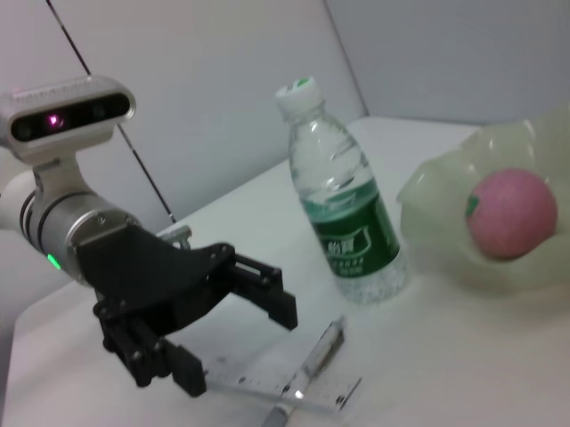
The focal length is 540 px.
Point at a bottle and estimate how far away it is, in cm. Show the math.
Location: (331, 173)
Edges: (292, 84), (385, 299)
Span in pixels = √((385 - 292)² + (299 - 84)²) = 234 px
Physical span ≈ 17.9 cm
Depth = focal length × physical span / span in pixels = 540 × 17.9 / 234 = 41.3 cm
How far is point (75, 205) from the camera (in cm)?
36.4
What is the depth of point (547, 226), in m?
0.38
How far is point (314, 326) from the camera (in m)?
0.43
